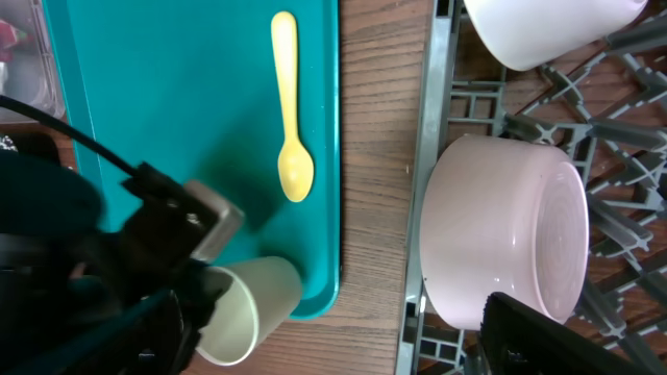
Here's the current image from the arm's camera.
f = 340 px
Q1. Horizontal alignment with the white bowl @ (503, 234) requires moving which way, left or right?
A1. right

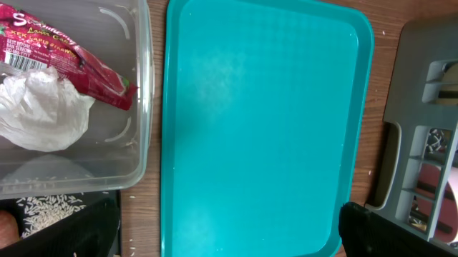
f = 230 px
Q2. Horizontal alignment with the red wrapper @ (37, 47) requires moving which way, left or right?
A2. left

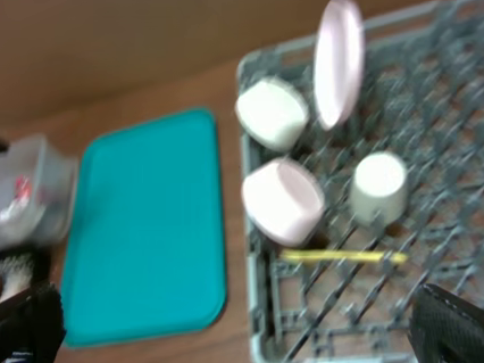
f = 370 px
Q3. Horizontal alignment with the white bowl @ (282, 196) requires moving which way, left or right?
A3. right

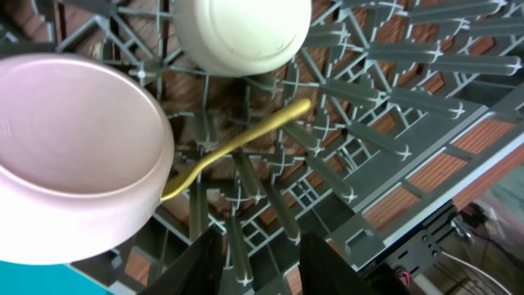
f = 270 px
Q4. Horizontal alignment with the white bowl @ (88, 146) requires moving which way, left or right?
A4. left

